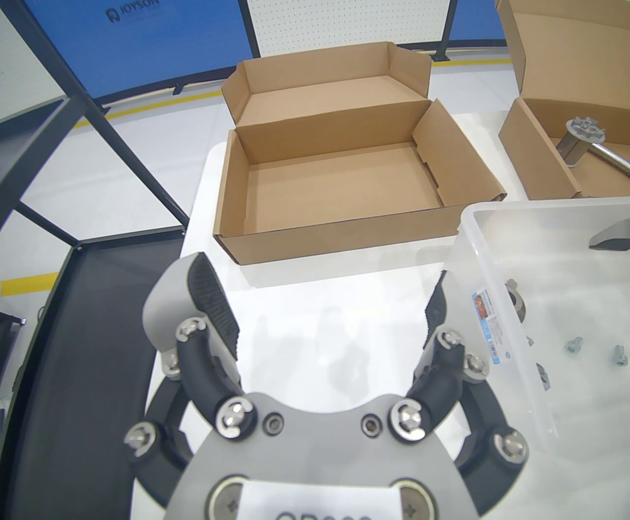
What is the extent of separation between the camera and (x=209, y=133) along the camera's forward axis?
4.571 ft

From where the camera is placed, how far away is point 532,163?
0.30m

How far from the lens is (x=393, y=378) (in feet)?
0.76

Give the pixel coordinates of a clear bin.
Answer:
(472, 232)

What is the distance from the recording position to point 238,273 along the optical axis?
30.9 centimetres

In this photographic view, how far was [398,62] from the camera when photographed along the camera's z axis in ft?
1.42

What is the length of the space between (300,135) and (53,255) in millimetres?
1478

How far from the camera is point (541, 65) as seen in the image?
1.044 ft

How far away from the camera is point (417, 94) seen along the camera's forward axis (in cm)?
39.2

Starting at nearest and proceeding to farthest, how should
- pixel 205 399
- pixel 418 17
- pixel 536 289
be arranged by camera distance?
pixel 205 399 → pixel 536 289 → pixel 418 17

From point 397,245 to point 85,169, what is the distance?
1.92 m

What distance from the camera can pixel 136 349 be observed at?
1.496 ft

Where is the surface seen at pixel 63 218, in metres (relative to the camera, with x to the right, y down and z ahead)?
(-1.314, -0.234, 1.179)

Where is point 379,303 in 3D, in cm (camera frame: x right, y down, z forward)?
(8.2, 4.7, 27.2)

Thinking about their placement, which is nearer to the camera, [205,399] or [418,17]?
[205,399]

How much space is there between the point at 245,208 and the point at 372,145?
0.24 m

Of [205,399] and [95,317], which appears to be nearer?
[205,399]

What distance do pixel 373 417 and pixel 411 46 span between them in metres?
1.51
